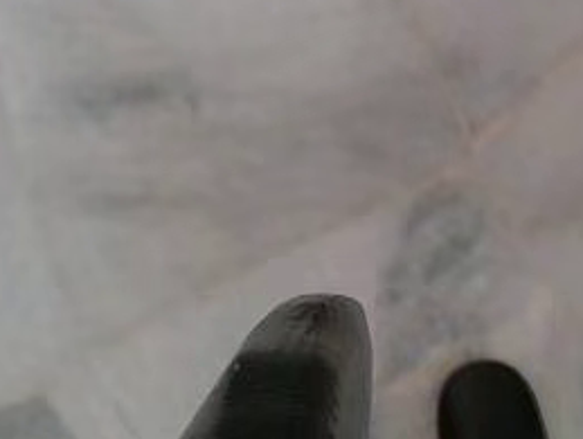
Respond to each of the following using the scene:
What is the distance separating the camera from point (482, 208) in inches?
24.83

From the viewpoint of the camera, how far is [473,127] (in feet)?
2.108

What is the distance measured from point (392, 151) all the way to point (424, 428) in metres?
0.197

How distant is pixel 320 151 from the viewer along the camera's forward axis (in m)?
0.671

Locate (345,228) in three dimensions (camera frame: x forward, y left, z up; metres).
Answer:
(0.656, -0.041, -0.007)

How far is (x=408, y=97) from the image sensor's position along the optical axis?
66.0 cm

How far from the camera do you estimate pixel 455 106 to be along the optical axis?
64.9 centimetres

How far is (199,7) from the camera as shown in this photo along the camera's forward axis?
0.720 metres

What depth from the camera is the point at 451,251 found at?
0.632 meters

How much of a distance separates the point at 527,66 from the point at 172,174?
27.3 cm

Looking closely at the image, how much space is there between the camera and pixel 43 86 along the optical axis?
0.748 m

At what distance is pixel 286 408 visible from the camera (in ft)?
0.229

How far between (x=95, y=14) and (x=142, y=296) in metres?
0.225

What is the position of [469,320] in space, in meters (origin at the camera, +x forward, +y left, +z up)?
(0.620, -0.124, -0.070)

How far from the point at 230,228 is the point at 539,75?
0.814 feet

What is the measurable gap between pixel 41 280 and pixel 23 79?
0.159m

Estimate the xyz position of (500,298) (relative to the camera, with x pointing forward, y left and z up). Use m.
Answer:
(0.617, -0.145, -0.055)

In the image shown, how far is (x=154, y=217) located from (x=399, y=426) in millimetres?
239
